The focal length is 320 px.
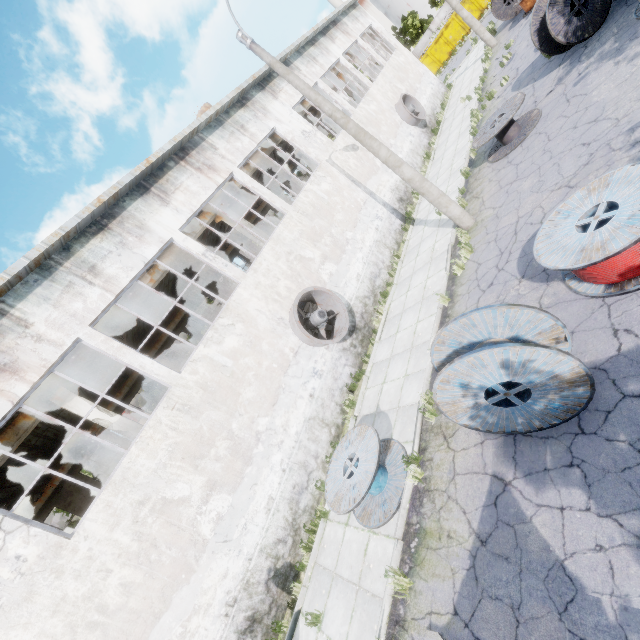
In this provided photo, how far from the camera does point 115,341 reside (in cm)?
859

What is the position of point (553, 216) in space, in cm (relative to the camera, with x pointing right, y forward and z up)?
(456, 625, 202)

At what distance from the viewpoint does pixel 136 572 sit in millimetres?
7113

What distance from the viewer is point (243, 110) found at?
1428 cm

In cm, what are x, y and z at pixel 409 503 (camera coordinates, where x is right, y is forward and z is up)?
(185, 662, -379)

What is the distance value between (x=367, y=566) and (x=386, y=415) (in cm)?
351

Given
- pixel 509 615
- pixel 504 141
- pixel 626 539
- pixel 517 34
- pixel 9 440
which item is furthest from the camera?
pixel 517 34

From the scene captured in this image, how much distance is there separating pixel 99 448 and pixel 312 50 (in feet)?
308

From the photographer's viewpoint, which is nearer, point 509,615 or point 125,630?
point 509,615

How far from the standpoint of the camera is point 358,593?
6.48m

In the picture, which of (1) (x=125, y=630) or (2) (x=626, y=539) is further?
(1) (x=125, y=630)

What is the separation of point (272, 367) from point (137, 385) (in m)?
19.0

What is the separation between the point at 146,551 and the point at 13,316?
6.43m

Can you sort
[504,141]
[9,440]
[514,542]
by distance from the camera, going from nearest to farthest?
[514,542] → [9,440] → [504,141]

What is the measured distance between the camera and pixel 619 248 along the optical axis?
184 inches

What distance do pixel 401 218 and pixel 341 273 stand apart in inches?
233

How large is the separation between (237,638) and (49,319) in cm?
896

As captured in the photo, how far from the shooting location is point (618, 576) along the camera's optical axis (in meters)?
3.55

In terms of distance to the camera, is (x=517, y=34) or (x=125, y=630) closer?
(x=125, y=630)

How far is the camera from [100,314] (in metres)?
8.77

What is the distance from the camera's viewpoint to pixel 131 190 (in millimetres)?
10406

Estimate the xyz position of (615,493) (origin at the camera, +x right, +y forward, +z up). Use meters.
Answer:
(3.65, 3.95, -2.14)

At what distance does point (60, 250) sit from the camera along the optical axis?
8.80 meters
